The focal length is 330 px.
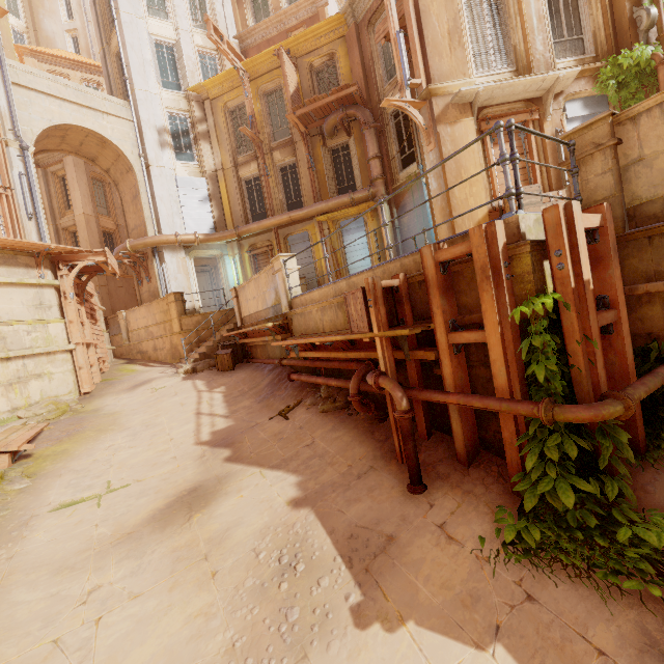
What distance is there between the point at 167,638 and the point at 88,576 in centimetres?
156

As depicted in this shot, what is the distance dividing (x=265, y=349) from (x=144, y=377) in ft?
18.4

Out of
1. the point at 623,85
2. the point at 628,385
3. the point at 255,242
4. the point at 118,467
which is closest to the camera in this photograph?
the point at 628,385

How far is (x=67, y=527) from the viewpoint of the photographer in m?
4.72

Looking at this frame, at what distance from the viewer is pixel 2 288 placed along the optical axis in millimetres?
9719

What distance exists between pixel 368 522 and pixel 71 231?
2836 centimetres

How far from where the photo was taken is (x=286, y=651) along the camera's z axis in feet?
8.96

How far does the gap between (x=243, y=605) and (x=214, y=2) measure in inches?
1080

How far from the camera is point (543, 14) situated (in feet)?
29.2

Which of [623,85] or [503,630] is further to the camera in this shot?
[623,85]

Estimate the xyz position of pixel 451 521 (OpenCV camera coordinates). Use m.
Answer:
(1.28, 2.02, 3.54)

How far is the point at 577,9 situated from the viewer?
9.34 metres

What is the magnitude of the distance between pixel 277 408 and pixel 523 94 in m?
10.2

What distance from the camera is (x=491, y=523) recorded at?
3.39m

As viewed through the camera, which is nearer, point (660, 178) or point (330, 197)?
point (660, 178)

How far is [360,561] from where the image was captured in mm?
3352

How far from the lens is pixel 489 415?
4062 mm

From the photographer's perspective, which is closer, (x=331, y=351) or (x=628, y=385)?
(x=628, y=385)

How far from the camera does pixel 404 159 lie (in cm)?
1666

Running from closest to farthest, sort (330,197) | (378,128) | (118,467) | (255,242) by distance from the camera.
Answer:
1. (118,467)
2. (378,128)
3. (330,197)
4. (255,242)

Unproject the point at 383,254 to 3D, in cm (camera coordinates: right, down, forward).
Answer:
(248, -373, 1602)

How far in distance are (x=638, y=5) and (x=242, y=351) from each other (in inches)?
591

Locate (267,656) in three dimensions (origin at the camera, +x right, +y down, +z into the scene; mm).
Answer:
(-532, 2659, 2723)
